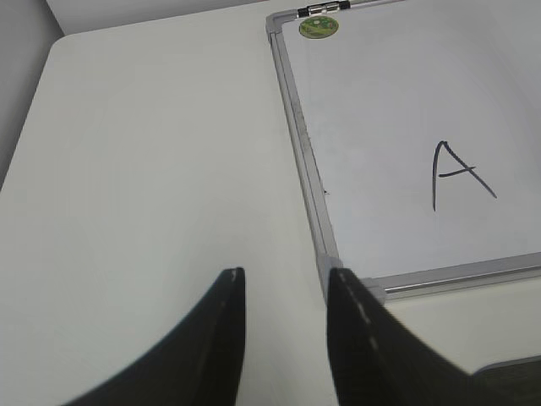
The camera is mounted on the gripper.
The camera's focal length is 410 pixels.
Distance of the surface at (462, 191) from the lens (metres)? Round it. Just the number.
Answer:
0.39
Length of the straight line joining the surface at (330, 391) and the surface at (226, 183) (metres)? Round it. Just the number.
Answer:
0.22
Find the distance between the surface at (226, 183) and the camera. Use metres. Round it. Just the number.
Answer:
0.44
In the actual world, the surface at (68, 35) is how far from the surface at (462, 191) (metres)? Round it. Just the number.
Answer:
0.62
